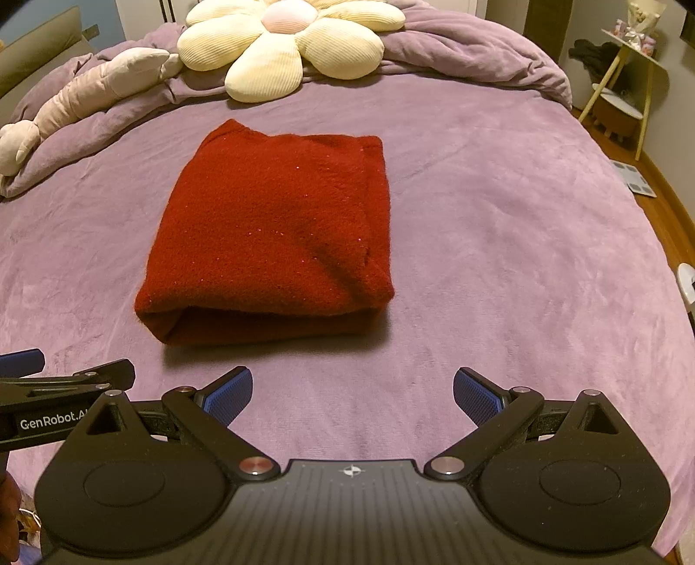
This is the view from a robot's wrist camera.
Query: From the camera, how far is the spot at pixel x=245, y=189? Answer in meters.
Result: Close to 0.26 m.
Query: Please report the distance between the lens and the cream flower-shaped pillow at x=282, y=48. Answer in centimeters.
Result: It's 53 cm away.
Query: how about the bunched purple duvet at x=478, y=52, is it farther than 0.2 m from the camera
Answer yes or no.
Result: Yes.
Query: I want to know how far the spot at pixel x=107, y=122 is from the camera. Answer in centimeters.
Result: Roughly 52 cm from the viewpoint.
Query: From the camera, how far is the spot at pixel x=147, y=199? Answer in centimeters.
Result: Around 42 cm.
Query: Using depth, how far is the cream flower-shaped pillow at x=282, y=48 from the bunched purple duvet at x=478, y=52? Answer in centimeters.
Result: Roughly 42 cm.
